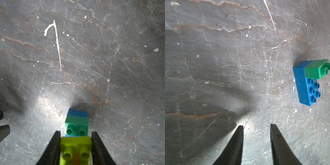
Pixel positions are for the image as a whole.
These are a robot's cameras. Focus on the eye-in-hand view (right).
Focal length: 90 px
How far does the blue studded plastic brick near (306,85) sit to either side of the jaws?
7.5 cm to the right.
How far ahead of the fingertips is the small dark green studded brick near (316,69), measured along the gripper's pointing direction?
5.0 cm.
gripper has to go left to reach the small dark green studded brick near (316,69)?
No.
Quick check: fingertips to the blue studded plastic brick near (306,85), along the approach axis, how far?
6.0 cm.
